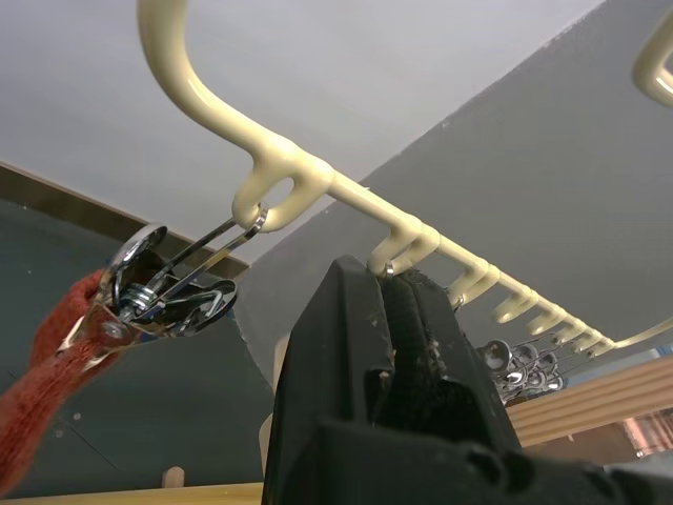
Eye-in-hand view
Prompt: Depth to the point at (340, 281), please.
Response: 3.1 in.

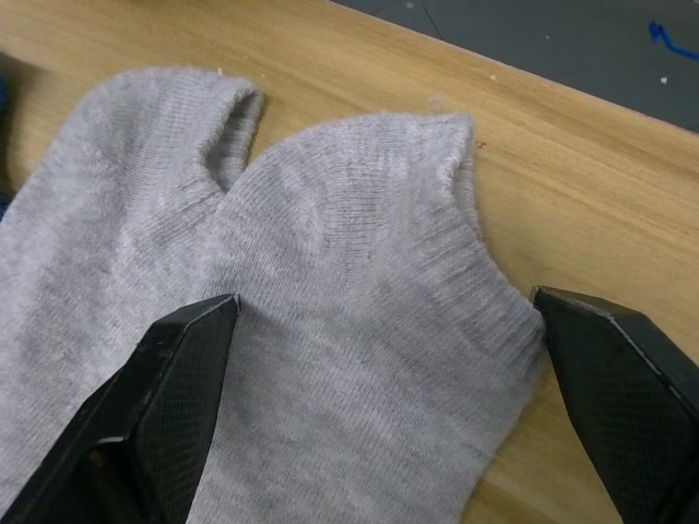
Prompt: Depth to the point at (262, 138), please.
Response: 4.8 in.

